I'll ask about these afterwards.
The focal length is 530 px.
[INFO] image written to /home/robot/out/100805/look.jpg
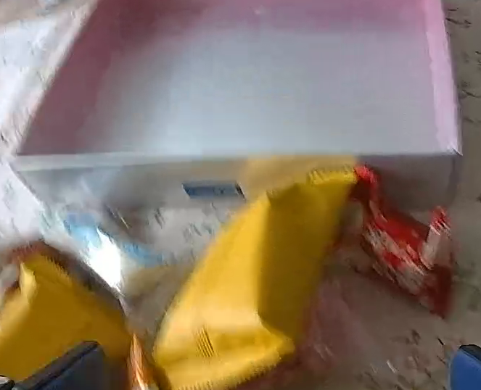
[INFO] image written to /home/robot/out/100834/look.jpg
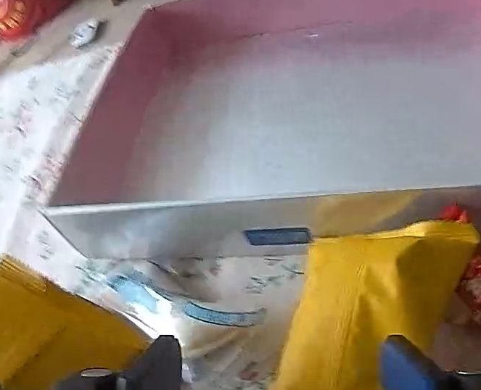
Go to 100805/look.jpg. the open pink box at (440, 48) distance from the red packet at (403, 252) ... 0.14 m.
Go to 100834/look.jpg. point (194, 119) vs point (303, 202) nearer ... Point (303, 202).
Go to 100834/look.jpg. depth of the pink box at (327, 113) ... 0.32 m.
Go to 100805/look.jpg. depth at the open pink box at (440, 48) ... 0.29 m.
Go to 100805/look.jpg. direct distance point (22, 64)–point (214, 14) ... 0.19 m.
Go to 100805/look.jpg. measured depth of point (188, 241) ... 0.30 m.
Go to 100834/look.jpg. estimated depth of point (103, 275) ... 0.30 m.
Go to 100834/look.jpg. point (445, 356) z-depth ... 0.20 m.
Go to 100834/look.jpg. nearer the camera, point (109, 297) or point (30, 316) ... Point (30, 316).
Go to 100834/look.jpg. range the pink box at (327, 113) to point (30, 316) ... 0.21 m.
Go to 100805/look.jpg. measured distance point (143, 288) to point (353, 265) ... 0.10 m.
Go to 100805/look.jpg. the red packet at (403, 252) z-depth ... 0.23 m.
